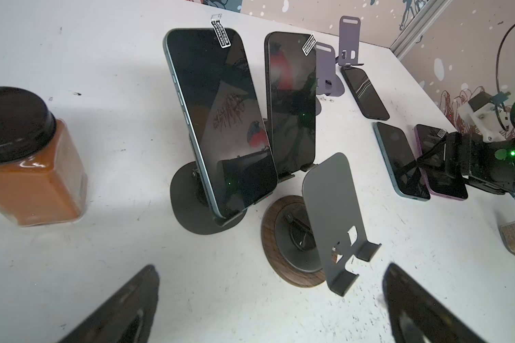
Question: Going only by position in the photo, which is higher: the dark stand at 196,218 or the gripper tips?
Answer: The dark stand at 196,218

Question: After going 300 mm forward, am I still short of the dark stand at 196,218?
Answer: No

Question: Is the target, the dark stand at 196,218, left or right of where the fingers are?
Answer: Left

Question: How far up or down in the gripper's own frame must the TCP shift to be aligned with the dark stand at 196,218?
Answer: 82 mm down

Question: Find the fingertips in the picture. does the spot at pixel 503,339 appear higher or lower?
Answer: Lower

